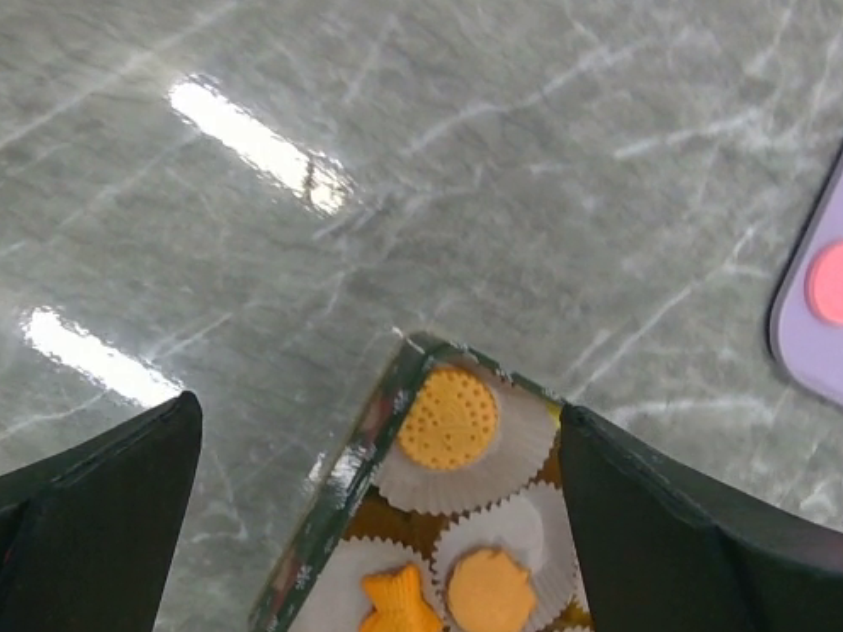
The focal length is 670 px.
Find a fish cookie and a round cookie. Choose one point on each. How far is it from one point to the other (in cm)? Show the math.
Fish cookie: pixel (400, 629), depth ≈ 29.8 cm
Round cookie: pixel (492, 595), depth ≈ 31.0 cm
Offset across the image ≈ 4.4 cm
Depth offset = 31.0 - 29.8 = 1.2 cm
Total distance = √(offset across the image² + depth offset²) = √(4.4² + 1.2²) = 4.6 cm
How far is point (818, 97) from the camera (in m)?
0.34
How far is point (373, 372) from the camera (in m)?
0.31
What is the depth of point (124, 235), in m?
0.28
